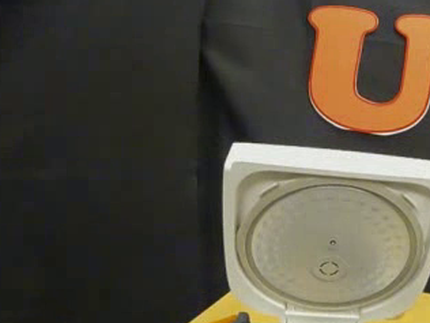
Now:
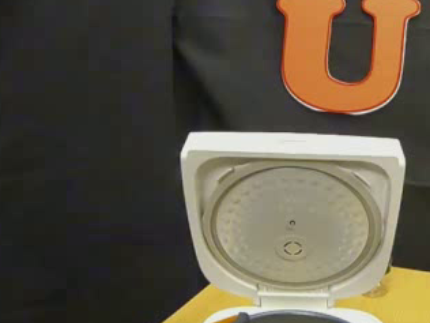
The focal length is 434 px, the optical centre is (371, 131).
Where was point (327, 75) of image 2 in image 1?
[355, 93]
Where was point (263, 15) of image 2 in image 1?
[294, 28]
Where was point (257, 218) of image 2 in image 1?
[296, 236]
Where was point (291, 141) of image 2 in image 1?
[339, 158]
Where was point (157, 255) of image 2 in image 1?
[170, 264]
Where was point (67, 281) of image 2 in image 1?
[71, 285]
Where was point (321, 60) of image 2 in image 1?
[350, 78]
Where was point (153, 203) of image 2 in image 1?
[165, 211]
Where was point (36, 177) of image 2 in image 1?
[48, 177]
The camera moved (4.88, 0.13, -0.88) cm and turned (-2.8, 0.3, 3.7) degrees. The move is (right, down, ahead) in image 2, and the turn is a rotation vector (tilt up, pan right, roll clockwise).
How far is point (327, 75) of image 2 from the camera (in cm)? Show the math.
Match in image 1: (355, 93)
Lens distortion: too large to triangulate
Depth by eye ≈ 90.1 cm
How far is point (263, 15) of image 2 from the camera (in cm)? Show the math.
Match in image 1: (294, 28)
Lens distortion: too large to triangulate
Depth by eye ≈ 90.9 cm
